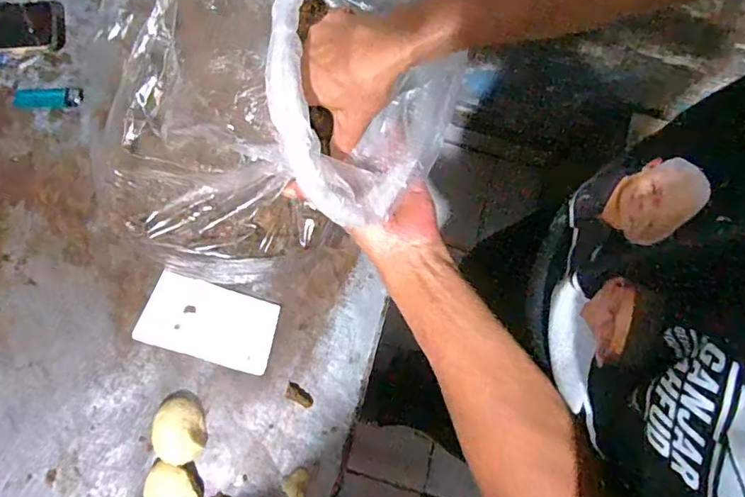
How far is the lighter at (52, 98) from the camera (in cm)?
66.0
